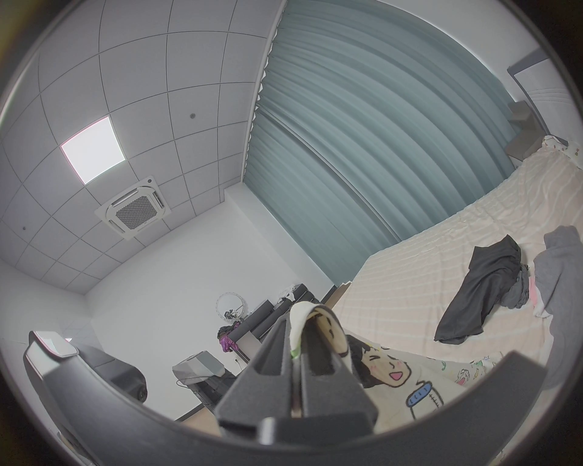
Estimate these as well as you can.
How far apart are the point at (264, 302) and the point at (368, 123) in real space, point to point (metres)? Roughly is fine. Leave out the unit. 2.7
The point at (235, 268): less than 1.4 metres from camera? No.
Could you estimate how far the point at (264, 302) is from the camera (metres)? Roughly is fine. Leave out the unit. 2.4
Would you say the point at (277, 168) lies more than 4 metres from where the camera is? No.
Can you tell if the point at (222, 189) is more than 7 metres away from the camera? No.
